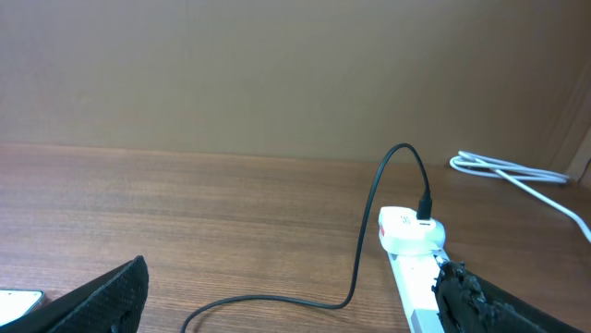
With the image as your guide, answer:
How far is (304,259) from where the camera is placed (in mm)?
368

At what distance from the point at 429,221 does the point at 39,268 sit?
45.1 cm

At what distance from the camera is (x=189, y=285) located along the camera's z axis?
1.067 ft

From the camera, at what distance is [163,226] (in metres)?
0.416

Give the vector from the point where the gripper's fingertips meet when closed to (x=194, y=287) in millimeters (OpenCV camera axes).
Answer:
(-106, 96, 228)

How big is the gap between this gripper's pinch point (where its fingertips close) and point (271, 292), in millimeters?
248

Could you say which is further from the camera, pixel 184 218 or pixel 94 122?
pixel 94 122

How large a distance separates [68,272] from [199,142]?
35.8 centimetres

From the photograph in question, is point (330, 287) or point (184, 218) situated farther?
point (184, 218)

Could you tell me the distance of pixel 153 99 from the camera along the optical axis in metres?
0.608

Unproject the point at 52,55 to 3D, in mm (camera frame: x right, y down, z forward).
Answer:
(-468, -216, 578)

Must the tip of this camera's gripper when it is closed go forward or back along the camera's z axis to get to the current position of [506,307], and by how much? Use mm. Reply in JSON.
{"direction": "back", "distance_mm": 29}

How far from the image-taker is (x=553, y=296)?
33.2cm

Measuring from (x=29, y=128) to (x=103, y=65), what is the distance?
24.6 centimetres

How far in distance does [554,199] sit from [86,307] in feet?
2.278

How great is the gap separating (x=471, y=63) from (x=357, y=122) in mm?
231

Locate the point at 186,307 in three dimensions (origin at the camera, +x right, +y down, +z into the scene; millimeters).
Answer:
(-106, 142, 300)

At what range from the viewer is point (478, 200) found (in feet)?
1.690

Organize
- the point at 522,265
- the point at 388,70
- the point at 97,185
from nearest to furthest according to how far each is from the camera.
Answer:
the point at 522,265
the point at 97,185
the point at 388,70

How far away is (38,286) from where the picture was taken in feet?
1.034

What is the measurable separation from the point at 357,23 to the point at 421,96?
187 millimetres

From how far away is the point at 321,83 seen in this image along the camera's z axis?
58.0 centimetres

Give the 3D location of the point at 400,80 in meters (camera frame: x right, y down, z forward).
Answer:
(0.206, -0.164, 0.571)

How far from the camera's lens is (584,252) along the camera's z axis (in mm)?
406

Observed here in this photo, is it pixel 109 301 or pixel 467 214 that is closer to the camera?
pixel 109 301

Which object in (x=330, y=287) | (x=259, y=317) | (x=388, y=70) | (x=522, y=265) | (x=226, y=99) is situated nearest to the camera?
(x=259, y=317)

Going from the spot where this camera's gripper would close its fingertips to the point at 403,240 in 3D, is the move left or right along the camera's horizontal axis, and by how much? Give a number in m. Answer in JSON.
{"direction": "right", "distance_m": 0.125}
